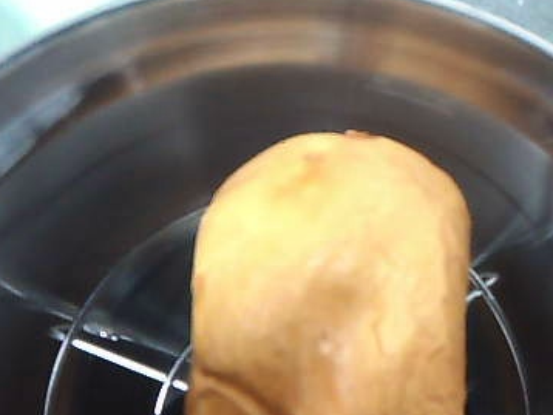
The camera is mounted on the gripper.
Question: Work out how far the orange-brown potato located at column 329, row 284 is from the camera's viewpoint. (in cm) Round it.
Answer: 10 centimeters

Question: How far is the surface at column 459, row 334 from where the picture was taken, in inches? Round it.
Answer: 4 inches

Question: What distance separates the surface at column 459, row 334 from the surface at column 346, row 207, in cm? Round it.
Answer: 3 centimeters

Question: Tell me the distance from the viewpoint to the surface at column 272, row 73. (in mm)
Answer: 121 millimeters

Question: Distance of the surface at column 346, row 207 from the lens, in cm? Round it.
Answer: 11 centimeters

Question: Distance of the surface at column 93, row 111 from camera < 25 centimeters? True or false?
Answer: True

